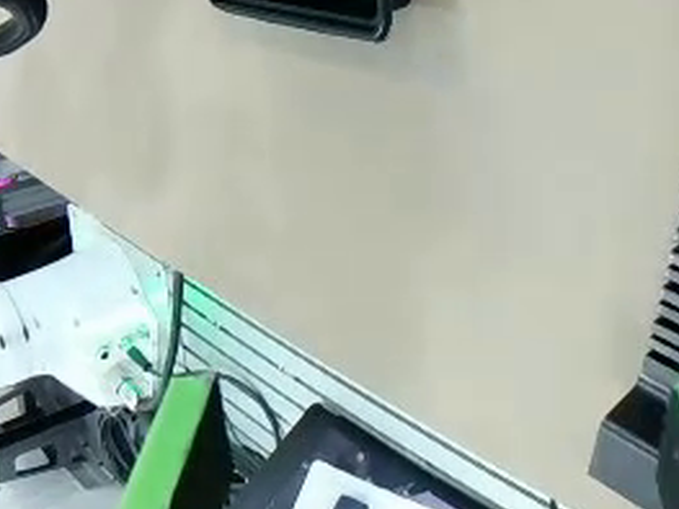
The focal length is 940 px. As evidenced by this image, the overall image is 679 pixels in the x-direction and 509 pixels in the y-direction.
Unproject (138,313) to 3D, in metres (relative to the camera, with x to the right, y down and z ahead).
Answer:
(-0.228, 0.069, 1.033)

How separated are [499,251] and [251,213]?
0.653 feet

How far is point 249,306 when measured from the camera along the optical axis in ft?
2.02

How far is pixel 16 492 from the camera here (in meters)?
3.70

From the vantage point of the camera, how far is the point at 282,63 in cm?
50.8

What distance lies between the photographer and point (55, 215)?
2.30 m

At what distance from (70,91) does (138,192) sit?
0.12 m

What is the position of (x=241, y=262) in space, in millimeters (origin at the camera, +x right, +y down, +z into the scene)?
(-64, 6, 604)

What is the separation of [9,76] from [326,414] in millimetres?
438

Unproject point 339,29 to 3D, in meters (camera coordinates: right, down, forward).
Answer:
(-0.001, -0.103, 0.419)

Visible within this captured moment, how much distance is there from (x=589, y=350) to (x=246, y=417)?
617mm

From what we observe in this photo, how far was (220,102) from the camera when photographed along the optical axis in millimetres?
567

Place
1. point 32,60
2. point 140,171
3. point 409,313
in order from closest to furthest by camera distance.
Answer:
point 409,313, point 140,171, point 32,60

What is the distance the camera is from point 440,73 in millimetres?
421

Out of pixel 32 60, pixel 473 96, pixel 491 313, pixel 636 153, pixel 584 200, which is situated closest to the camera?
pixel 636 153

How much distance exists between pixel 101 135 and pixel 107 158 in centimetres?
1.9

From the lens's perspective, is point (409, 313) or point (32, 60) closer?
point (409, 313)

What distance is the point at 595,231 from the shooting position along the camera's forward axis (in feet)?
1.25

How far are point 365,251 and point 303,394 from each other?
0.39 metres

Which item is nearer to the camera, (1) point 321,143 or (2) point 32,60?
(1) point 321,143

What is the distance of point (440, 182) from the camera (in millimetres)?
443

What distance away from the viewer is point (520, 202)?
40.7cm

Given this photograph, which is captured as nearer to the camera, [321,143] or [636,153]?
[636,153]
